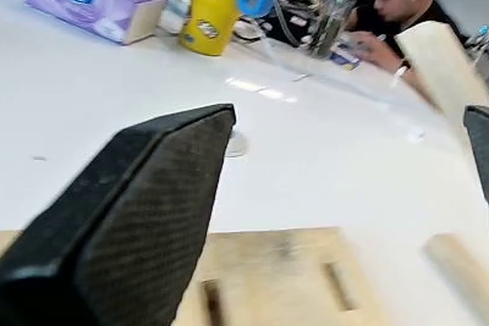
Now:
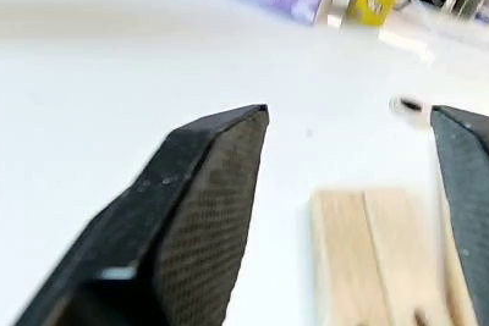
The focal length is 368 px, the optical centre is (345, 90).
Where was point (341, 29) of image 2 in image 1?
[166, 56]
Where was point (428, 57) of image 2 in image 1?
[267, 85]
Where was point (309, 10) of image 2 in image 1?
[118, 27]
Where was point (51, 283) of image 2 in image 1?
on the gripper
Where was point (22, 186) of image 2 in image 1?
out of view
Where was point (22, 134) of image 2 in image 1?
out of view
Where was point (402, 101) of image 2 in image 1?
hidden
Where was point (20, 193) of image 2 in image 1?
out of view
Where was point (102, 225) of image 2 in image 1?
on the gripper
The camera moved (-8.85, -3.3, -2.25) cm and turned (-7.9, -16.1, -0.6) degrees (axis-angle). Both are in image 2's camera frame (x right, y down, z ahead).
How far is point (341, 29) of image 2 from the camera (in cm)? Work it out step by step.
Match in image 1: (166, 56)
Lens distortion: small
With the camera's turn undone = (166, 56) rotated by (7.9, 16.1, 0.6) degrees = (279, 8)
Shift in x = 279 - 341 = -62 px
Pixels from centre = 279 - 345 = -66 px
Depth = (focal length * move right - pixels from centre * move ahead) / shift = (368 * (-8.85) - (-66) * (-2.25)) / (-62) = (-3256.8 - 148.5) / (-62) = -3405.3 / (-62) = 54.9 cm
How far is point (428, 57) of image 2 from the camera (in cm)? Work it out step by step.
Match in image 1: (267, 85)
Lens distortion: small
With the camera's turn undone = (267, 85) rotated by (7.9, 16.1, 0.6) degrees = (372, 34)
Shift in x = 372 - 428 = -56 px
Pixels from centre = 372 - 345 = 27 px
Depth = (focal length * move right - pixels from centre * move ahead) / shift = (368 * (-8.85) - 27 * (-2.25)) / (-56) = (-3256.8 - (-60.75)) / (-56) = -3196.05 / (-56) = 57.1 cm
